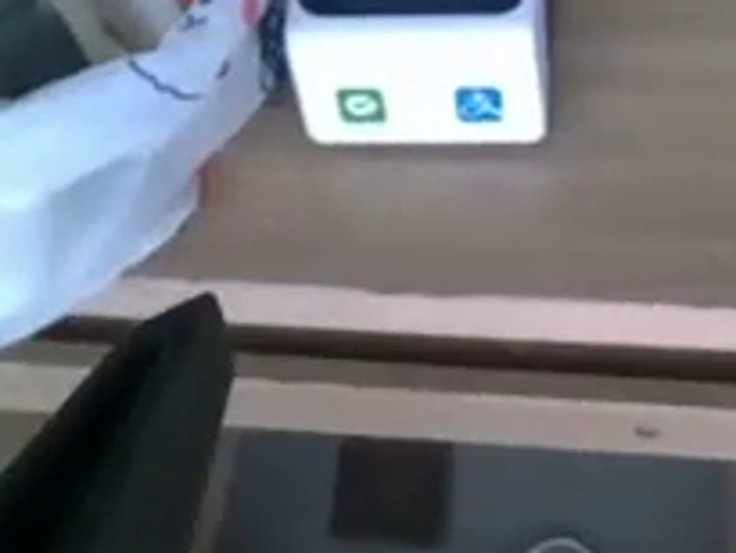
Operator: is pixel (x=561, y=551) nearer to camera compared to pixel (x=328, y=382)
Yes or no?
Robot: no
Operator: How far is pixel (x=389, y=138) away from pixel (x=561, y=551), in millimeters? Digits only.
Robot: 705
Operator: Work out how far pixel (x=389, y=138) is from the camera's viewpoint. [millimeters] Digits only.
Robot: 469
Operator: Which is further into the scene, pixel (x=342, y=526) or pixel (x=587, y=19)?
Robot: pixel (x=342, y=526)
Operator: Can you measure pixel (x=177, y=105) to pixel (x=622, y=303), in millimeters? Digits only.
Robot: 172
